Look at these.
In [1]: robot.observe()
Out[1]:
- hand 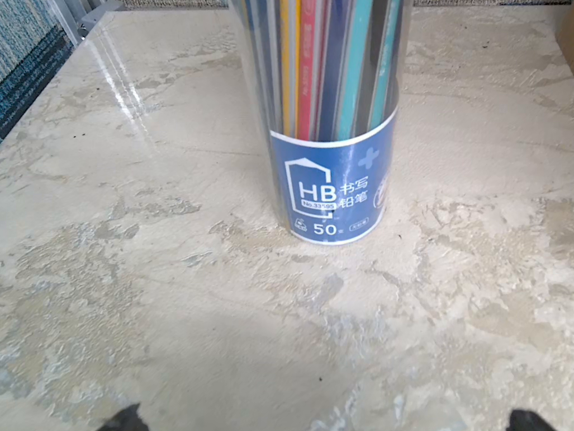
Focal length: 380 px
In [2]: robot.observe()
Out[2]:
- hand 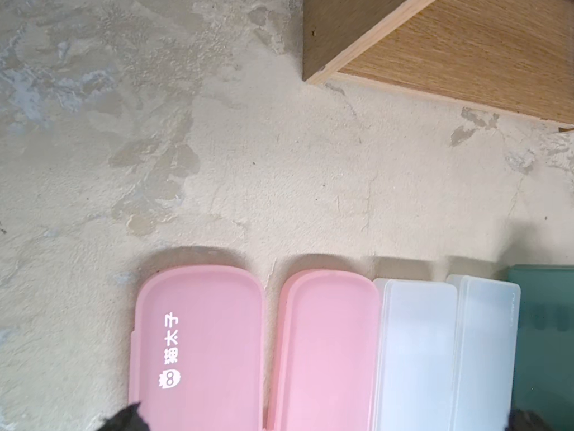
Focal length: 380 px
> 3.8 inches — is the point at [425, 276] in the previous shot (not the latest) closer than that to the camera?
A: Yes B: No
B: No
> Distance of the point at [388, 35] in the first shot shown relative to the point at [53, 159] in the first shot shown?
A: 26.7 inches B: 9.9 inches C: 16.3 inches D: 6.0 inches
B: 9.9 inches
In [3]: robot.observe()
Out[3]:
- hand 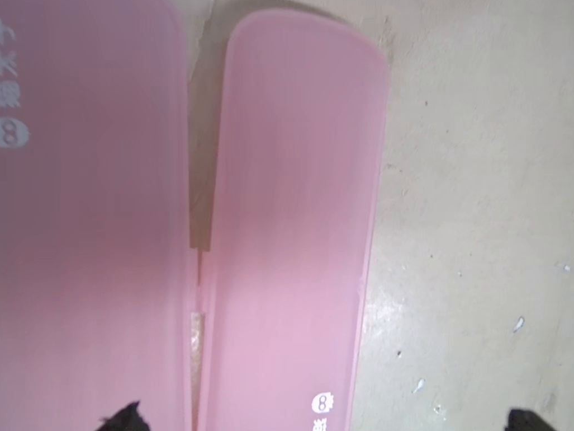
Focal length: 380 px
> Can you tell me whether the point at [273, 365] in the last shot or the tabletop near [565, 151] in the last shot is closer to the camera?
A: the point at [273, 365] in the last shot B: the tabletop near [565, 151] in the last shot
A: the point at [273, 365] in the last shot
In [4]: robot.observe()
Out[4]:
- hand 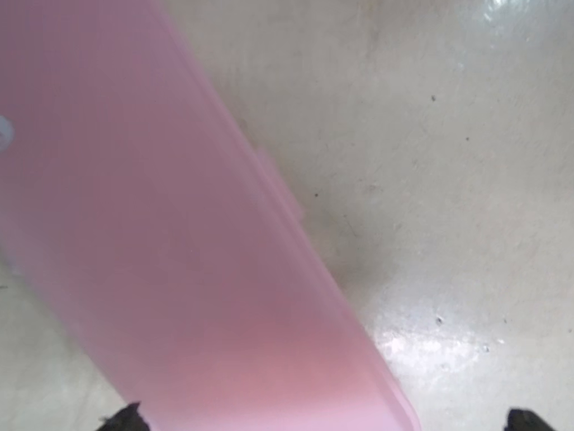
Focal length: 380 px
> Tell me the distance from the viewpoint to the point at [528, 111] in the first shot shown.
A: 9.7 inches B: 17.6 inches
A: 9.7 inches
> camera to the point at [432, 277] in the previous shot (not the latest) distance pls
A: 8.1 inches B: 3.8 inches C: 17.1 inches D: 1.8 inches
A: 8.1 inches
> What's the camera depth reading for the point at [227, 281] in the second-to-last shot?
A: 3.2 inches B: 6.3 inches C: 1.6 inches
B: 6.3 inches
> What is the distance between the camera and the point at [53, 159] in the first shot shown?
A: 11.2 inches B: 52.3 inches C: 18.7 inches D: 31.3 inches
A: 11.2 inches
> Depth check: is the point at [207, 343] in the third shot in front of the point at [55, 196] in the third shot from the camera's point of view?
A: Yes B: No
B: No
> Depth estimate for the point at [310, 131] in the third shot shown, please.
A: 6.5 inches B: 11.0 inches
A: 6.5 inches
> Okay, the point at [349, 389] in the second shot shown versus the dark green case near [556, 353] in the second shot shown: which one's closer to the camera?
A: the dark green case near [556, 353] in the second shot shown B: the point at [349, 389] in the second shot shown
B: the point at [349, 389] in the second shot shown
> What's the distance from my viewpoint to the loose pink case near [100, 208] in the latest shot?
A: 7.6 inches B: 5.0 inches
B: 5.0 inches
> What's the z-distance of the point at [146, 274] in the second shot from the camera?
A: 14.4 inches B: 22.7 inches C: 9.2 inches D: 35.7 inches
C: 9.2 inches
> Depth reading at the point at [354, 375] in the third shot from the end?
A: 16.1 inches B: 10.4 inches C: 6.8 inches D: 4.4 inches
B: 10.4 inches
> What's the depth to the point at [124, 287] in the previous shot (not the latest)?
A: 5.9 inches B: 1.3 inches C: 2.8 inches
A: 5.9 inches
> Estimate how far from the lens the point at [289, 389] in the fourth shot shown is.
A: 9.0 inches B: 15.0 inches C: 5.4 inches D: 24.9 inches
C: 5.4 inches
